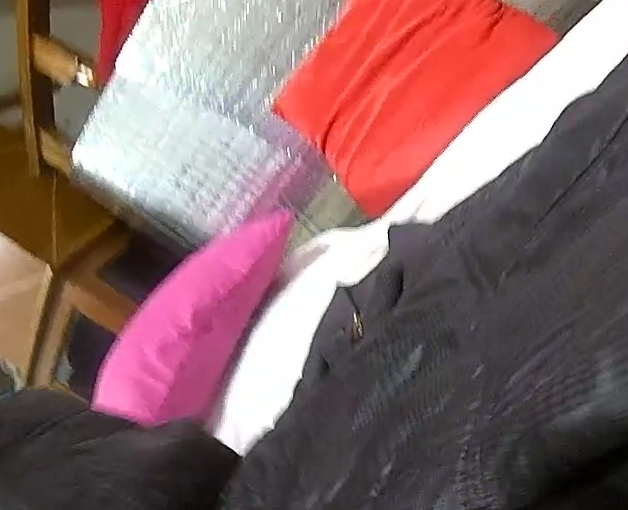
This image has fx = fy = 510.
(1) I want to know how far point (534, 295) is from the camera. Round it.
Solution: 13 centimetres
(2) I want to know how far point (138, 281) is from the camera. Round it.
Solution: 107 centimetres
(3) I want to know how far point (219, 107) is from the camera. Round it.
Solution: 98 centimetres
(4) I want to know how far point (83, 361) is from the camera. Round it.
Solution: 108 centimetres
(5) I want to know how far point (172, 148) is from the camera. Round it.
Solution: 103 centimetres
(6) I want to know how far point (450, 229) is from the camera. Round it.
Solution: 31 centimetres
